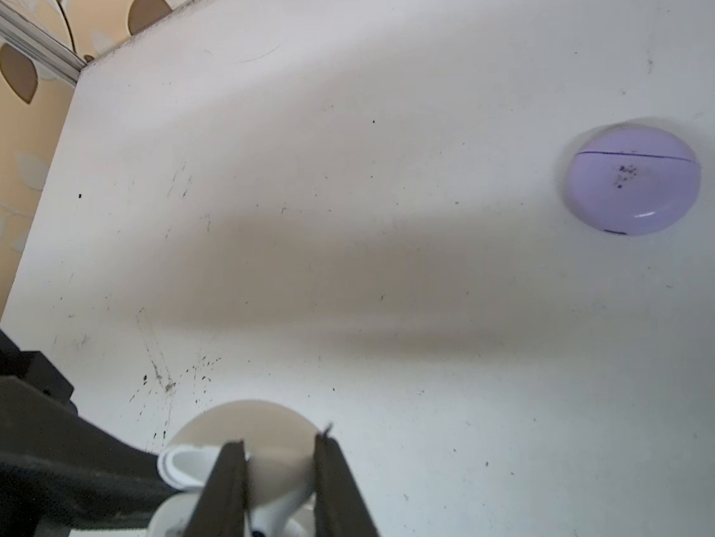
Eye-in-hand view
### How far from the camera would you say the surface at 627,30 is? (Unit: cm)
25.6

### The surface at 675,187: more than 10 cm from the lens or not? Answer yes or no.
Yes.

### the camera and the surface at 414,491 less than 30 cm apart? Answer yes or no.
Yes.

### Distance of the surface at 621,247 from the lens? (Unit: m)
0.231

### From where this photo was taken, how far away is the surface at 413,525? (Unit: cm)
23.6

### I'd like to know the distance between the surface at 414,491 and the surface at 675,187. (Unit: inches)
7.0

